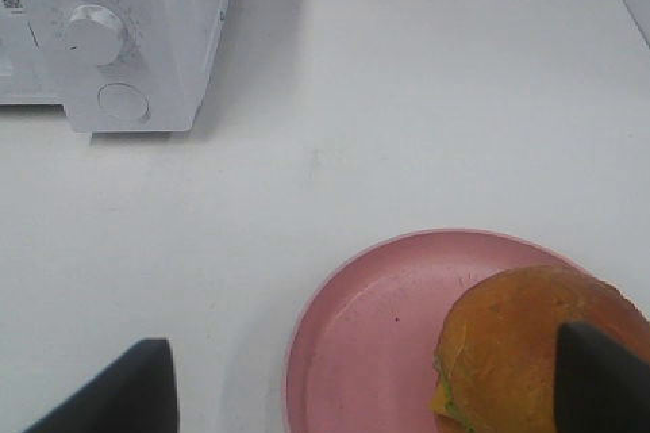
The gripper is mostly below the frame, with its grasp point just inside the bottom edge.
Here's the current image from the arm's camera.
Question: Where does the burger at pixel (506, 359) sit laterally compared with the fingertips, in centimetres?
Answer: 6.4 centimetres to the right

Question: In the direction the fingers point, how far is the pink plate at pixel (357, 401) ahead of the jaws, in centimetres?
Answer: Roughly 22.2 centimetres

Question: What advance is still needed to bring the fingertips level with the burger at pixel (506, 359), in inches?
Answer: Roughly 6.2 inches

